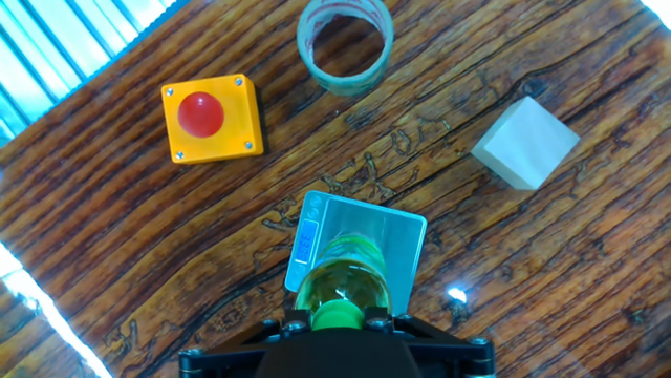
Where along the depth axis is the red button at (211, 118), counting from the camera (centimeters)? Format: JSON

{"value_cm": 41.2}

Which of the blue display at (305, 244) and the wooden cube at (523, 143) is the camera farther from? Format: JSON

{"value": "blue display"}

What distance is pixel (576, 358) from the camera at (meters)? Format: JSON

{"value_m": 0.478}

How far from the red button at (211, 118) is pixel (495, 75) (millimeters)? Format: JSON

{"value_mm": 279}

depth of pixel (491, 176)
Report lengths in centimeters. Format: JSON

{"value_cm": 47.7}

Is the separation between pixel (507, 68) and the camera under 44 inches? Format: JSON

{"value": true}

